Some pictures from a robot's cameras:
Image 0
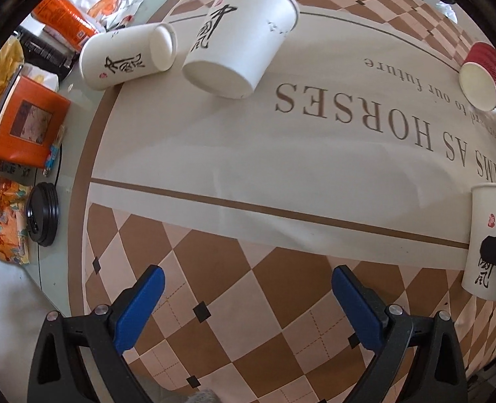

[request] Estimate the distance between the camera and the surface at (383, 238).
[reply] 12.3 centimetres.
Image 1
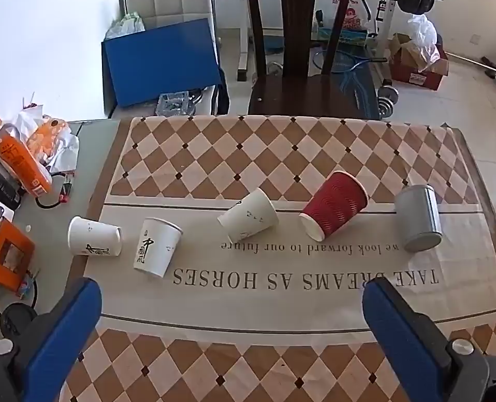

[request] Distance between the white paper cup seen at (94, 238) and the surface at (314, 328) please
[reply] 41.4 centimetres.
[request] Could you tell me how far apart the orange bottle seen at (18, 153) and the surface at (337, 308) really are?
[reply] 68.5 centimetres.
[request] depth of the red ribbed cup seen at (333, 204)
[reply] 54.4 centimetres.
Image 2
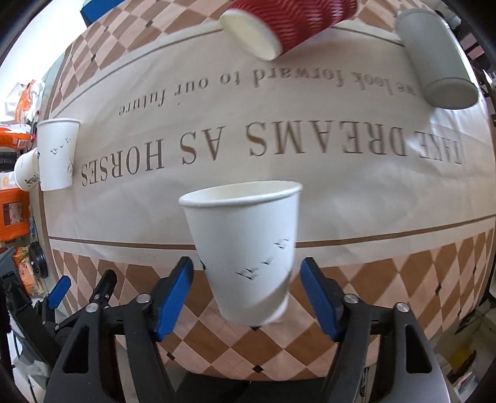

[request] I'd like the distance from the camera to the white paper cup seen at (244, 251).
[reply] 9.3 centimetres.
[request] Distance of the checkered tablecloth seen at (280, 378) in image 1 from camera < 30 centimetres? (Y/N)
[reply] N.
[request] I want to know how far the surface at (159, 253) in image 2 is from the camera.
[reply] 17.9 centimetres.
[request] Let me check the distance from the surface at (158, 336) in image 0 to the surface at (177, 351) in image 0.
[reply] 2.3 centimetres.
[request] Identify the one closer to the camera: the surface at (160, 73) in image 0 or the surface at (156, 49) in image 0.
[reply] The surface at (156, 49) in image 0.
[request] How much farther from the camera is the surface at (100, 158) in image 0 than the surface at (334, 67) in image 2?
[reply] 4.3 centimetres.
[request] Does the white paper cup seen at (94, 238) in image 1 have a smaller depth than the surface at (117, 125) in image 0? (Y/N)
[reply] N.
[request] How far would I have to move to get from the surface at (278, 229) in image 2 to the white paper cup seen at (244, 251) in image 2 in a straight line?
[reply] 2.0 centimetres.
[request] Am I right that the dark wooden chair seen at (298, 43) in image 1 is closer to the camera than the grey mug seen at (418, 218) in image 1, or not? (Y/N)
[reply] N.
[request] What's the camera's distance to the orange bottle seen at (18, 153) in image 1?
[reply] 52.7 centimetres.
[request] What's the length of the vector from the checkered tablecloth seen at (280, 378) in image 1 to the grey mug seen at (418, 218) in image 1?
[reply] 36.5 centimetres.
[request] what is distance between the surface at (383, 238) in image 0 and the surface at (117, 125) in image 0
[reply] 26.5 centimetres.
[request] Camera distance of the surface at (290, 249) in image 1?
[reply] 57.7 centimetres.
